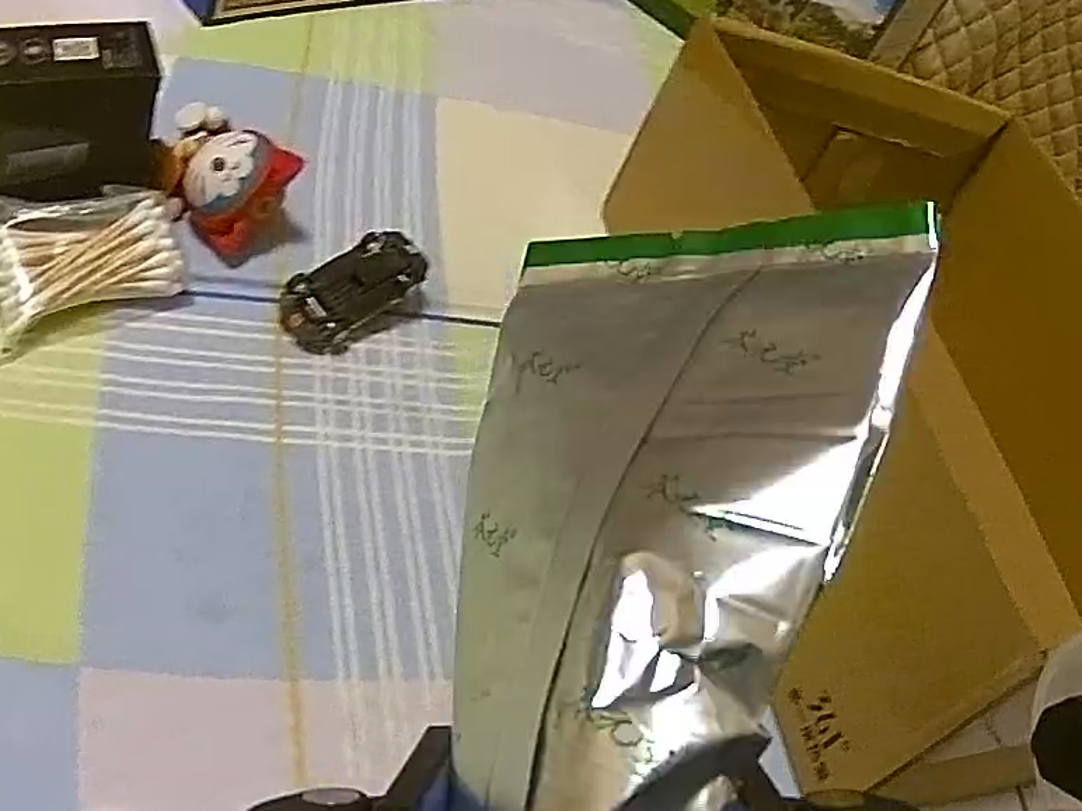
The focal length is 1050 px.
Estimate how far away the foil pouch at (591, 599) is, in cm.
13.8
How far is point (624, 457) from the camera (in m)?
0.13
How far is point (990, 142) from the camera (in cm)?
54.3
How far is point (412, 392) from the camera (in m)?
0.42
